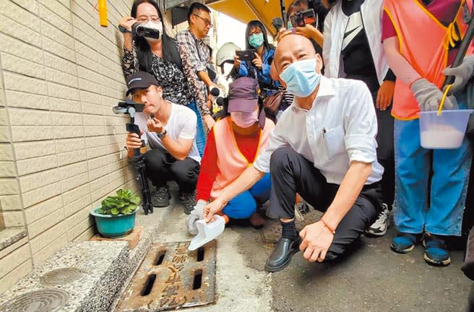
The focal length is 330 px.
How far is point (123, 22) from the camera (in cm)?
223.9
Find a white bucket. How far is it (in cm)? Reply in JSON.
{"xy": [443, 128], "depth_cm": 145.9}
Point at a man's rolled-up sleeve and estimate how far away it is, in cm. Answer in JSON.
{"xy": [360, 126], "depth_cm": 146.3}
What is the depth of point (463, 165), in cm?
155.1
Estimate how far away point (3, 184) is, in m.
1.324
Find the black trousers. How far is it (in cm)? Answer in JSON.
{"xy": [385, 151], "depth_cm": 189.6}
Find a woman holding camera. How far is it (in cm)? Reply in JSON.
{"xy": [258, 58], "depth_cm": 265.9}
